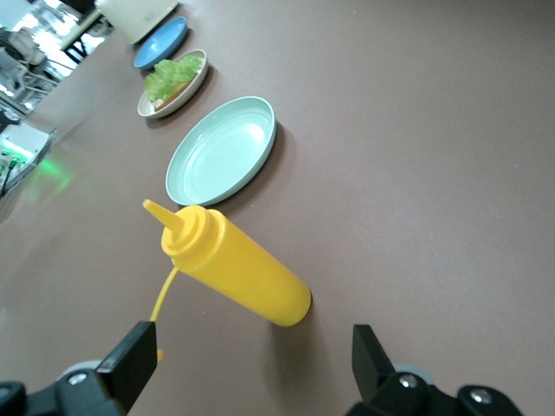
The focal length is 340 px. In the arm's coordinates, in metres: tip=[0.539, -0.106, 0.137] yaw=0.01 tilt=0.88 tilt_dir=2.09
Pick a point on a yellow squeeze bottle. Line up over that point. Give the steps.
Yellow squeeze bottle: at (203, 243)
Spot straight below the gripper: (354, 372)
Offset right in the image ≈ -0.036 m
Offset up in the image ≈ 0.057 m
Image right, in the arm's axes = (cos(yaw), sin(yaw)) = (cos(0.01), sin(0.01)) = (1.000, 0.010)
Image up, in the arm's axes = (-sin(yaw), cos(yaw)) = (-0.010, 1.000)
Move = offset right * image right + offset up * image up = -0.036 * (1.000, 0.010) + 0.057 * (-0.010, 1.000) = (-0.037, 0.057) m
Target = tip + move = (0.539, -0.106) + (-0.037, 0.057) = (0.502, -0.049) m
Distance to move = sqrt((-0.037)^2 + 0.057^2) = 0.068 m
Lined up to begin with (within 0.02 m)? 0.068 >= 0.02, so no
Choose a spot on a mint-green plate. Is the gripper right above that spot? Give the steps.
Mint-green plate: at (224, 151)
Spot straight below the gripper: (354, 372)
Offset right in the image ≈ -0.160 m
Offset up in the image ≈ 0.325 m
Image right, in the arm's axes = (cos(yaw), sin(yaw)) = (cos(0.01), sin(0.01)) = (1.000, 0.010)
Image up, in the arm's axes = (-sin(yaw), cos(yaw)) = (-0.010, 1.000)
Move = offset right * image right + offset up * image up = -0.160 * (1.000, 0.010) + 0.325 * (-0.010, 1.000) = (-0.163, 0.323) m
Target = tip + move = (0.539, -0.106) + (-0.163, 0.323) = (0.376, 0.217) m
Distance to move = sqrt((-0.163)^2 + 0.323^2) = 0.362 m
Lined up (within 0.02 m)? 0.362 >= 0.02, so no
